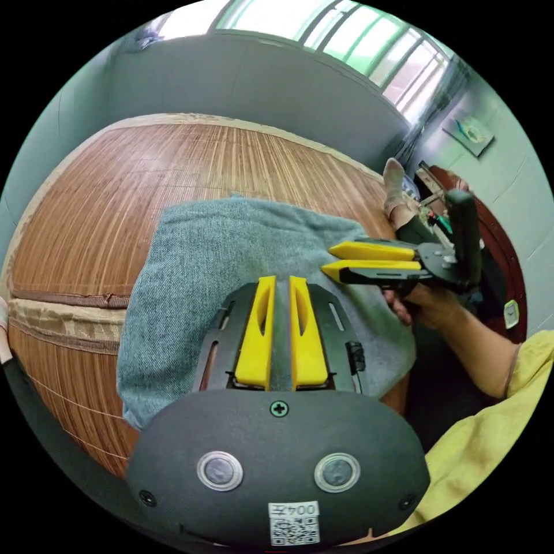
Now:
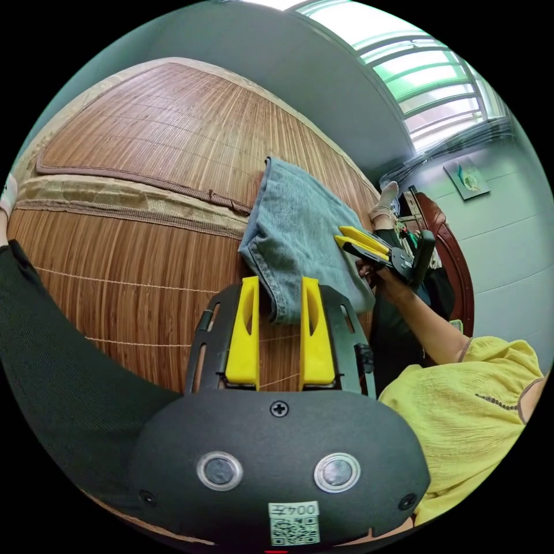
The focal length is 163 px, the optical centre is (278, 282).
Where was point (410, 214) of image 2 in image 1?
[430, 193]
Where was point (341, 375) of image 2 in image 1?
on the gripper
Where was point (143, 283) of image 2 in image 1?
[85, 404]
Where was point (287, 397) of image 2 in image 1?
on the gripper
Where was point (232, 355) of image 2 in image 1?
moved
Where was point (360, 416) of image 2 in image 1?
on the gripper
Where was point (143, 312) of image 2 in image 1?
out of view
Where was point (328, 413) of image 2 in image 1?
on the gripper
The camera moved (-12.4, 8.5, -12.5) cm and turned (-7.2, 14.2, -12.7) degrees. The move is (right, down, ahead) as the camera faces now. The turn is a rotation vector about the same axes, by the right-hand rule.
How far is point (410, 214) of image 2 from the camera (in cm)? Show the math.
Same point in image 1: (430, 193)
Lens distortion: too large to triangulate
Depth ~ 131.1 cm
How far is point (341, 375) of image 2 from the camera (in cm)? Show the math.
Same point in image 1: it moves with the camera, so can't triangulate
Depth ~ 6.2 cm
